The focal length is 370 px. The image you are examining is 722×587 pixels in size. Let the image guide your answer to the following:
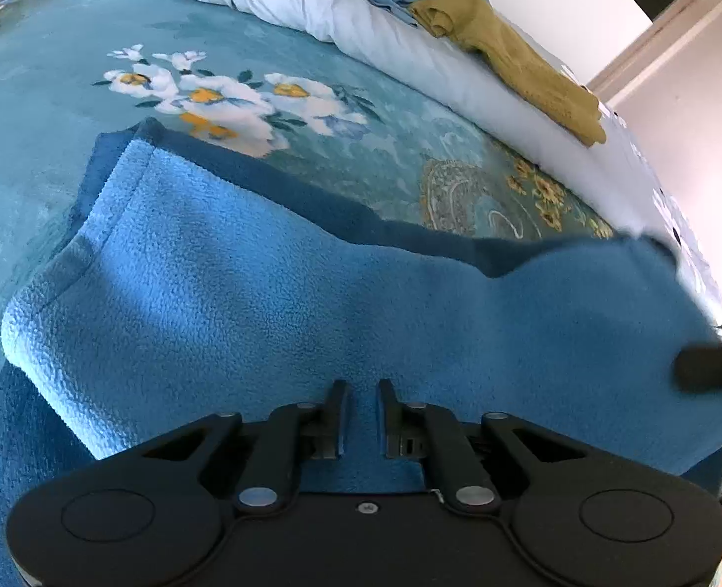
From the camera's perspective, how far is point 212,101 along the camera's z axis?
23.5cm

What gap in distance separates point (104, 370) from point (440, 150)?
0.323 m

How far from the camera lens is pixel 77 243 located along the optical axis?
0.111 metres

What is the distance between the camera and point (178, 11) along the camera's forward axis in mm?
271

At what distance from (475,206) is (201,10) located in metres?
0.359

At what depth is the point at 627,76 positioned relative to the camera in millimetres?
2164

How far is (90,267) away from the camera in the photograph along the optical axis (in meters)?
0.111

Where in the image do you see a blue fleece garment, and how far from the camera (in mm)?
(275, 294), 141 mm

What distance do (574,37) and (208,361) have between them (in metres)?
1.884

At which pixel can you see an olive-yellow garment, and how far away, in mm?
[518, 61], 403 mm

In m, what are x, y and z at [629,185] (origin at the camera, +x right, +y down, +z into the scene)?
(0.480, -0.197, 0.517)

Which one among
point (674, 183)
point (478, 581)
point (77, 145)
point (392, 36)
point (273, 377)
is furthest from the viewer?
point (674, 183)

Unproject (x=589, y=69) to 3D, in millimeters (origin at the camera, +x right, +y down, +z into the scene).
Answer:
(1083, -1082, 1282)

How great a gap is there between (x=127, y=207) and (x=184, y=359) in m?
0.067

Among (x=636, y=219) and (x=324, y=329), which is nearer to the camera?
(x=324, y=329)

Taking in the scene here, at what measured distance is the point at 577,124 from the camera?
0.427m

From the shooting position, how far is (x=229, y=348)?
0.415 ft

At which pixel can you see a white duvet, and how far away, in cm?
(413, 51), 33.4 cm

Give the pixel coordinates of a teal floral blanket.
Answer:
(56,91)

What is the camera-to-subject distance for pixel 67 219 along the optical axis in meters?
0.150

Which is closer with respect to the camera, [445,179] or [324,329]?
[324,329]
